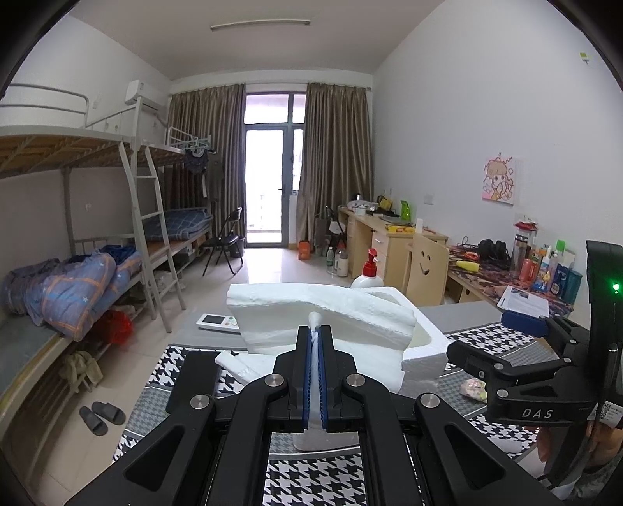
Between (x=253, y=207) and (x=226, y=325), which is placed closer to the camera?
(x=226, y=325)

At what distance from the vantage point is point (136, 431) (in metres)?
0.224

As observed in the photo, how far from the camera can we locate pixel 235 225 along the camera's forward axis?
3524 millimetres

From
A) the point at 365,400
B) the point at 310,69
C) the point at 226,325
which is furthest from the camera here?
the point at 310,69

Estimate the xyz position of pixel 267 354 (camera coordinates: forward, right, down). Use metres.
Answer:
(0.122, -0.024, 0.045)

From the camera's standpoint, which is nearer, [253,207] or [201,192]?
[201,192]

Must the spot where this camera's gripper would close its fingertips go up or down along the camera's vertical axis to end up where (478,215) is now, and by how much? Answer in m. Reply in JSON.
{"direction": "up", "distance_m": 0.428}

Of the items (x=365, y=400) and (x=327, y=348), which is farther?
(x=327, y=348)

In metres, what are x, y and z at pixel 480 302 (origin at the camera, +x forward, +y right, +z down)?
(0.664, 0.564, 0.106)

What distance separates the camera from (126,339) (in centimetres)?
127.1

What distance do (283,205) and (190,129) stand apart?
2.066 meters

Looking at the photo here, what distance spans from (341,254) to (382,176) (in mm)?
1346

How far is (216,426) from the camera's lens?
62mm

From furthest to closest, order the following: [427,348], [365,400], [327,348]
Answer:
[427,348] → [327,348] → [365,400]

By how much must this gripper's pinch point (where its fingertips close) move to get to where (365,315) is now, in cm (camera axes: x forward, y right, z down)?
(0.2, 3.0, -0.9)

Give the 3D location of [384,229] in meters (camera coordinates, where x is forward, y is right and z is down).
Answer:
(1.846, 0.567, -0.331)

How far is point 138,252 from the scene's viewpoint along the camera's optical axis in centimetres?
148.5

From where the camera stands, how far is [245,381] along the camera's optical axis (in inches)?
4.37

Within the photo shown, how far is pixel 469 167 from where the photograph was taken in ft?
4.568

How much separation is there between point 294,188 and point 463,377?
3.689m

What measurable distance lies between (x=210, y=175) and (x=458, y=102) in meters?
3.116

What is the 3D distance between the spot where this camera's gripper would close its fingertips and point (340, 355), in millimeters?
35

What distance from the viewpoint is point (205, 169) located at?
2823 mm

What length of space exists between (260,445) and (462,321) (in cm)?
67.2

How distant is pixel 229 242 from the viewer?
2766mm

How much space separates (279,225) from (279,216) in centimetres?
15.7

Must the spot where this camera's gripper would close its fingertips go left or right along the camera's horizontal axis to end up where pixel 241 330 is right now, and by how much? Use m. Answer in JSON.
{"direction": "left", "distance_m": 0.040}
